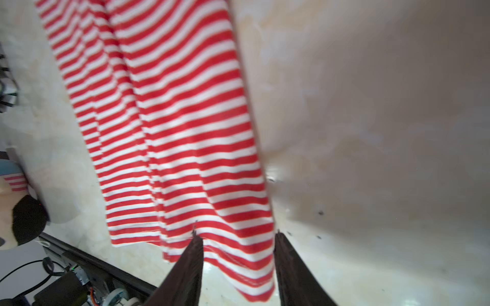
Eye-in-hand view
How far does the striped cloth at (148, 65) sit to either side of the jaws? No need to be exact. -> Something like 6 cm to the left.
How far ahead, along the approach direction, is the striped cloth at (148, 65) from the gripper fingers? No need to be exact. -> That'd be 7 cm.
in my own camera frame should I move up or down so I'm pointing straight at the striped cloth at (148, 65) -> Looks like up.
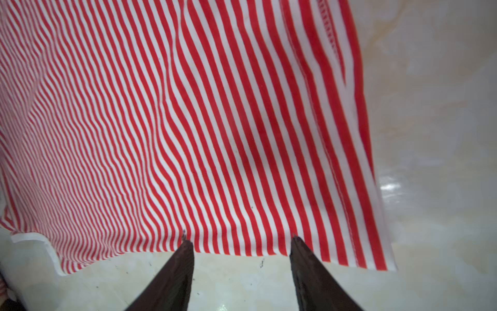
How far does the striped cloth at (183, 117) sit to either side of the jaws? No need to be exact. -> Something like 4 cm to the left.
How far ahead, along the approach direction, is the striped cloth at (183, 117) from the gripper fingers? No need to be exact. -> That'd be 7 cm.
in my own camera frame should I move up or down so I'm pointing straight at the striped cloth at (183, 117) -> Looks like up.
